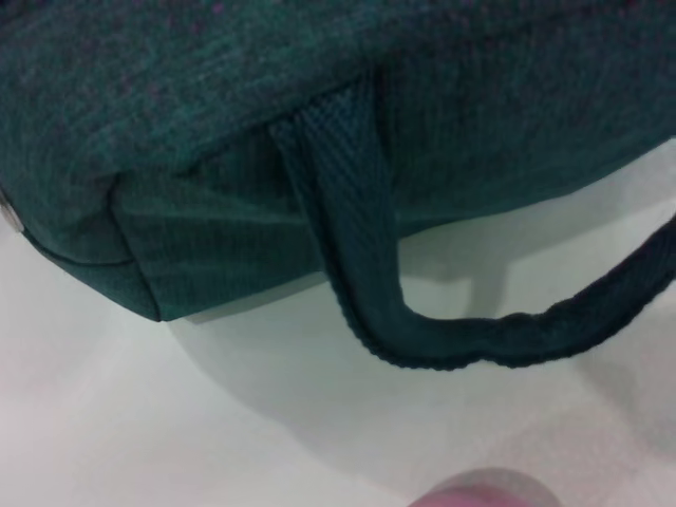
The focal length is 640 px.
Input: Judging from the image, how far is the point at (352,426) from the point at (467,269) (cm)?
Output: 7.9 cm
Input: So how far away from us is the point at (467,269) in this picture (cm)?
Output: 26.4 cm
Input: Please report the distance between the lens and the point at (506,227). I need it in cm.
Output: 26.9 cm
